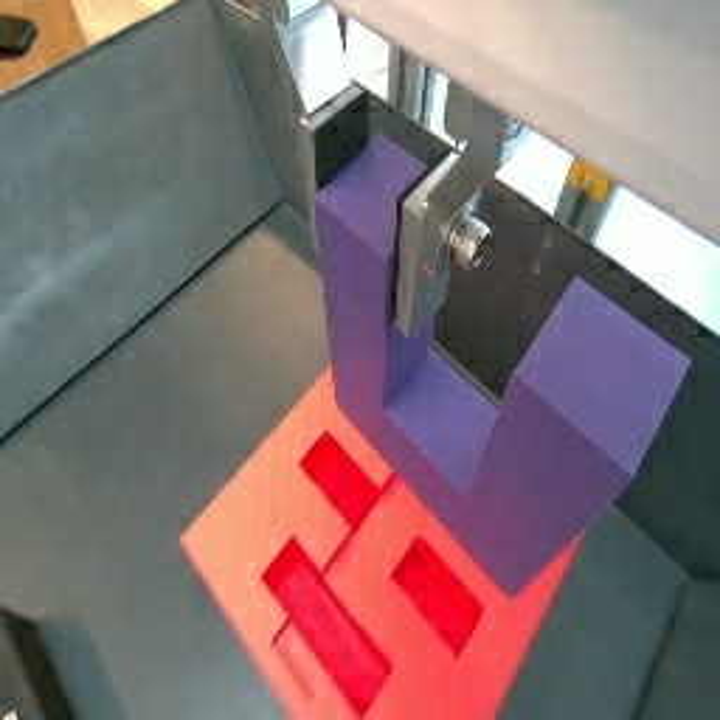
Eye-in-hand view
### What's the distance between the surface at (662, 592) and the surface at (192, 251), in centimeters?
54.5 centimeters.

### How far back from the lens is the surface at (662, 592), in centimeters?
37.4 centimeters.

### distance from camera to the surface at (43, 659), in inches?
13.5 inches.

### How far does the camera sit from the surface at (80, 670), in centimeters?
35.1 centimeters.

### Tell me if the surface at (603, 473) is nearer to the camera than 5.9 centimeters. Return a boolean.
False

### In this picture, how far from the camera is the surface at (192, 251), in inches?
20.8 inches.

